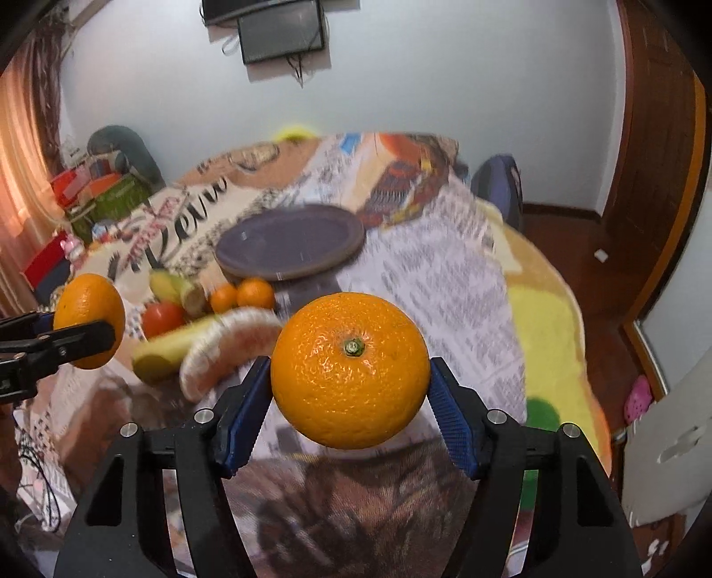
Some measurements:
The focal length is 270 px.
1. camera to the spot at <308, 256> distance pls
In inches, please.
12.7
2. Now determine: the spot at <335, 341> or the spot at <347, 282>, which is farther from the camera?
spot at <347, 282>
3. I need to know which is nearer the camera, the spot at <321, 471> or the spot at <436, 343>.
spot at <321, 471>
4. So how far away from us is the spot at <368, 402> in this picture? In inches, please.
3.3
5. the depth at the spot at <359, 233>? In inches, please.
13.1
